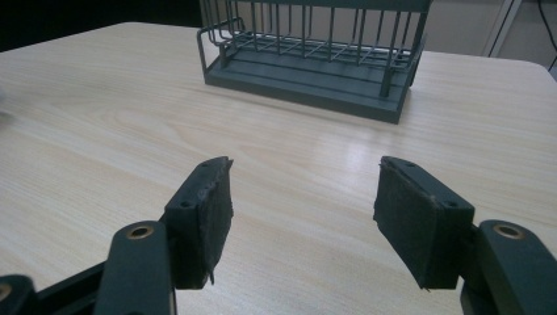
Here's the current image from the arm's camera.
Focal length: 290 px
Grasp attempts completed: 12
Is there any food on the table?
No, there is no food on the table.
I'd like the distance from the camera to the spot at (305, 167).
About 22.2 cm
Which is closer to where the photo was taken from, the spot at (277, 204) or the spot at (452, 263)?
The spot at (452, 263)
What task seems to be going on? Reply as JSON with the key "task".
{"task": "approaching a wire rack on a table with an open gripper"}
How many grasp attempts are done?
12 attempts
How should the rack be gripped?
By a wire or the rim
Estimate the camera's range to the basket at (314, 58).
About 32.1 cm
